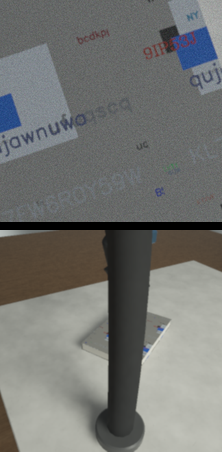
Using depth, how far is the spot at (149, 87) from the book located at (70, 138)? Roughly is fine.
0.04 m
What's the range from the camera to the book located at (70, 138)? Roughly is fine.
0.23 m
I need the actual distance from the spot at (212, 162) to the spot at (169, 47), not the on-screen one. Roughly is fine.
0.06 m
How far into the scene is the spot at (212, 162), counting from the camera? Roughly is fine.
0.23 m
